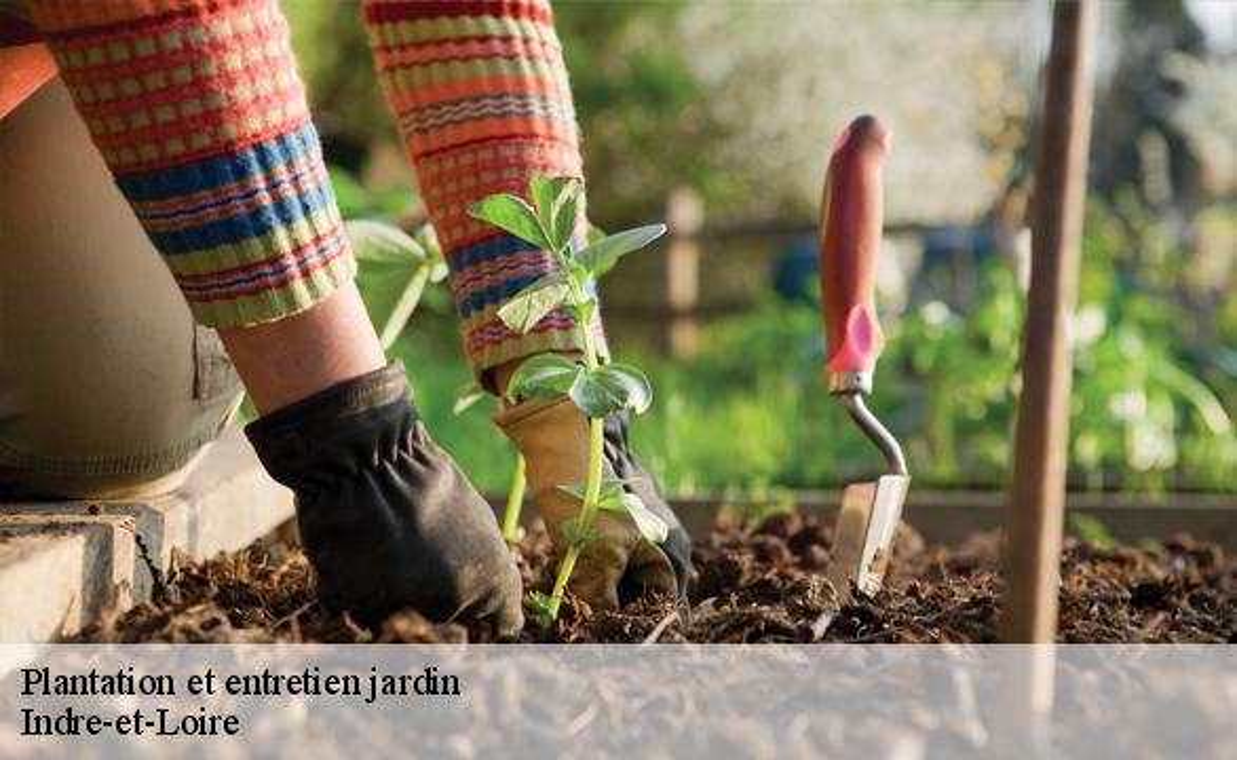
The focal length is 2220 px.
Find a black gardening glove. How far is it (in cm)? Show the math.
Location: (387, 507)
Endpoints: (296, 404), (501, 632)
Size in the image = sqrt((501 - 296)^2 + (632 - 404)^2) = 307 px
Physical size: about 14.4 cm
Distance = focal length * physical size / size in the image = 2220 * 14.4 / 307 = 104.1 cm
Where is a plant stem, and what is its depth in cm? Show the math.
Location: (594, 467)
Endpoints: (556, 619), (581, 294)
Size in the image = sqrt((581 - 556)^2 + (619 - 294)^2) = 326 px
Physical size: about 16.1 cm
Distance = focal length * physical size / size in the image = 2220 * 16.1 / 326 = 109.6 cm
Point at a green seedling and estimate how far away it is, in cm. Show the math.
Location: (564, 372)
Endpoints: (552, 178), (556, 617)
Size in the image = sqrt((556 - 552)^2 + (617 - 178)^2) = 439 px
Physical size: about 21.6 cm
Distance = focal length * physical size / size in the image = 2220 * 21.6 / 439 = 109.2 cm
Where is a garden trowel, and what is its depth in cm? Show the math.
Location: (858, 349)
Endpoints: (853, 121), (866, 590)
Size in the image = sqrt((866 - 853)^2 + (590 - 121)^2) = 469 px
Physical size: about 25.4 cm
Distance = focal length * physical size / size in the image = 2220 * 25.4 / 469 = 120.2 cm
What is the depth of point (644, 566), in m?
1.18
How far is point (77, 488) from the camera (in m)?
1.29
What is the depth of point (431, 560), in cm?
104.1
